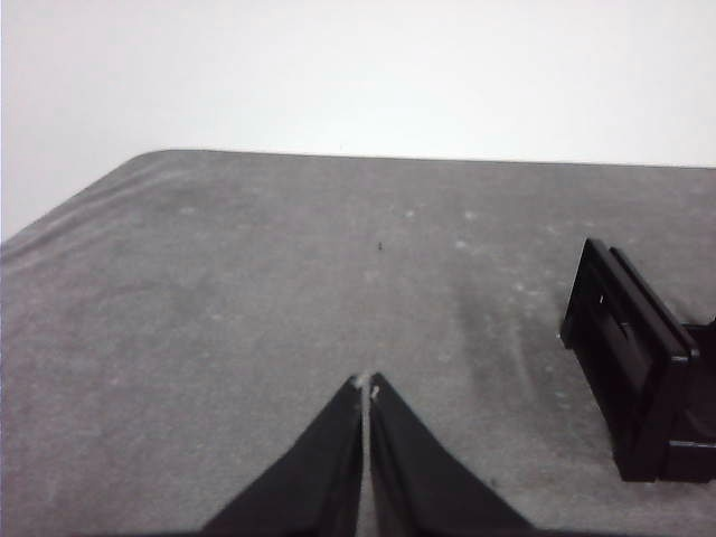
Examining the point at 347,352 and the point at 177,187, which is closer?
the point at 347,352

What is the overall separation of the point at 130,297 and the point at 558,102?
1.882 feet

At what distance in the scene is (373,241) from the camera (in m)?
0.49

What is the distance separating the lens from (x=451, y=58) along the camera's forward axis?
657mm

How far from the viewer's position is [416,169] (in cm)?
68.4

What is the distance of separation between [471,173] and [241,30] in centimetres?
35.1

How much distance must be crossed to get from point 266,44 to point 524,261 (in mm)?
442

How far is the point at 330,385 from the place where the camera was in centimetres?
31.5

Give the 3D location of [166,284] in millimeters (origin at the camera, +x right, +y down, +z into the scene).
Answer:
(-164, 13, 418)

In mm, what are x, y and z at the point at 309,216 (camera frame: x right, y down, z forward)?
(-61, -56, 544)

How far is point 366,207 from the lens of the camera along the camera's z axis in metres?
0.57

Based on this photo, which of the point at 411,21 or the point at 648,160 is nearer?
the point at 411,21

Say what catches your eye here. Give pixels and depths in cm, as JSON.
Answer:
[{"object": "black rack", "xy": [638, 369], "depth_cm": 25.7}]

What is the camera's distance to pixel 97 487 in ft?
0.82

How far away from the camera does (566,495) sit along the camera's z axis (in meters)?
0.25

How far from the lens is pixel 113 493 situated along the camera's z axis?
0.813 feet

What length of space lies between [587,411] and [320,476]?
265 mm

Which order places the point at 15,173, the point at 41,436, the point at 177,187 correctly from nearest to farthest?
1. the point at 41,436
2. the point at 177,187
3. the point at 15,173
